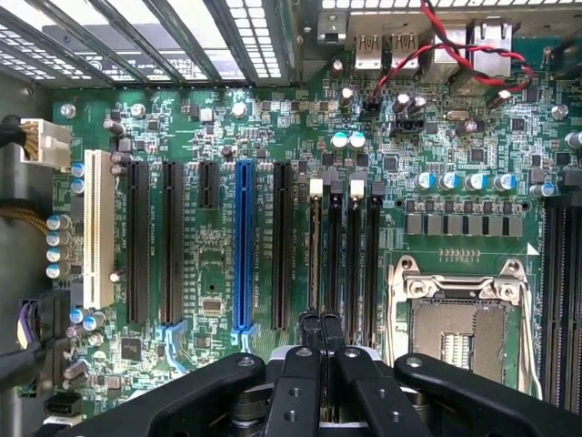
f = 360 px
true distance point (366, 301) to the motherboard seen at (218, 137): 12 cm.
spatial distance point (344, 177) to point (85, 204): 14 cm.
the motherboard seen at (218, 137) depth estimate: 20 cm.
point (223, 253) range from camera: 20 cm.
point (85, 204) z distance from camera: 19 cm.
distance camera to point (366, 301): 19 cm.
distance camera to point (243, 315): 19 cm.
